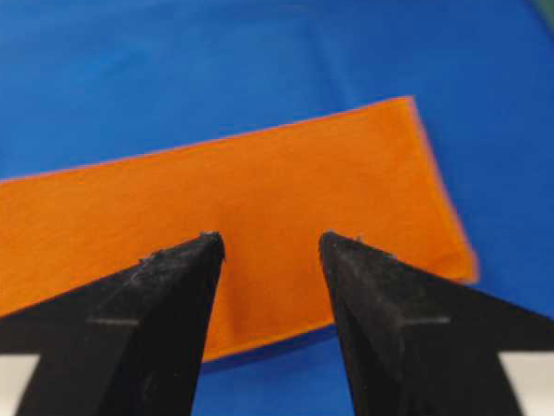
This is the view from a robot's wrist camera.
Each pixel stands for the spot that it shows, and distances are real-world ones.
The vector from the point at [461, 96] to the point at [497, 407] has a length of 397 millimeters.
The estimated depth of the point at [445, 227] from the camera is 374 millimeters.
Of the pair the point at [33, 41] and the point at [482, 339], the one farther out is the point at [33, 41].
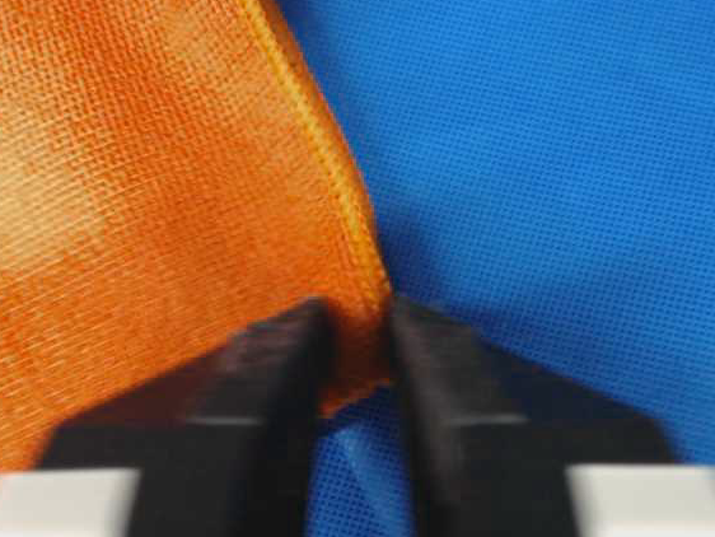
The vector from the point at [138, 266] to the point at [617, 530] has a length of 126 millimeters.
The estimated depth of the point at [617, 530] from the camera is 76 millimeters.
